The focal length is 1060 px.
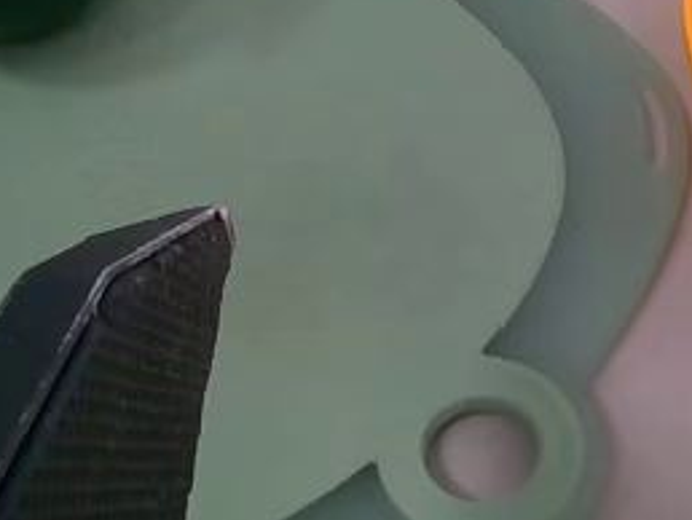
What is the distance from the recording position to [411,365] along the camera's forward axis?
7.28 inches

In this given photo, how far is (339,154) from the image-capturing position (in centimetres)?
21.7

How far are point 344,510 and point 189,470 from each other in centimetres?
8.3

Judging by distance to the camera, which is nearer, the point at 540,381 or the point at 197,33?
the point at 540,381

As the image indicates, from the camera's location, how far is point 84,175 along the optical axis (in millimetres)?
220

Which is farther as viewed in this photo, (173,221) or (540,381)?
(540,381)

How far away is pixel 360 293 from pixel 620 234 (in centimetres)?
5.1

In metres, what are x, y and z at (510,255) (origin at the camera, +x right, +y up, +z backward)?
(0.031, 0.001, -0.197)

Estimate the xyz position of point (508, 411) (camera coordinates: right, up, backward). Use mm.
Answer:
(27, -25, -178)

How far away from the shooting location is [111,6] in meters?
0.250

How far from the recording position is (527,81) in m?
0.225

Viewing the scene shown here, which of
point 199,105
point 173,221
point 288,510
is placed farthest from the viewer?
point 199,105

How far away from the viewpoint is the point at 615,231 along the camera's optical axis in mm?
200

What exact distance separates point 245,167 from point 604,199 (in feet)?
0.238

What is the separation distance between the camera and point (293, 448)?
17.8cm

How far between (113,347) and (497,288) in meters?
0.125

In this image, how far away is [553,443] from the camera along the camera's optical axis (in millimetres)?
173

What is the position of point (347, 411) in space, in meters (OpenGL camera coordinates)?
(0.001, -0.025, -0.181)

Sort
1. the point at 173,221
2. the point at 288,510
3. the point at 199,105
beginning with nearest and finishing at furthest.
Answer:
the point at 173,221 < the point at 288,510 < the point at 199,105

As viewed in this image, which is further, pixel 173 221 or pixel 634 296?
pixel 634 296

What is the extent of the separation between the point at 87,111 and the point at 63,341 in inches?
6.57

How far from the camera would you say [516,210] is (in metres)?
0.204
